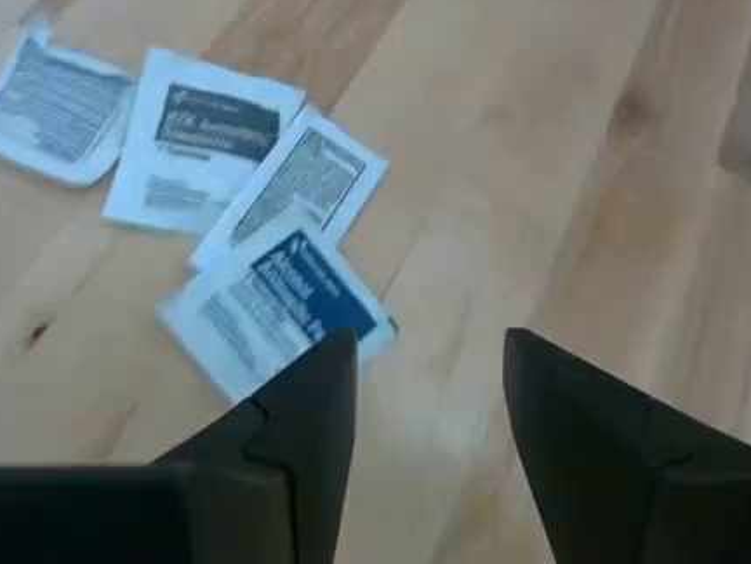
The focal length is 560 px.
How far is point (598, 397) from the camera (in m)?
0.075
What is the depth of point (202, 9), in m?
0.186
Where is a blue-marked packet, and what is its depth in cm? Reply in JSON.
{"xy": [282, 293], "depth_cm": 16.0}
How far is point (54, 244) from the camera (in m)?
0.154
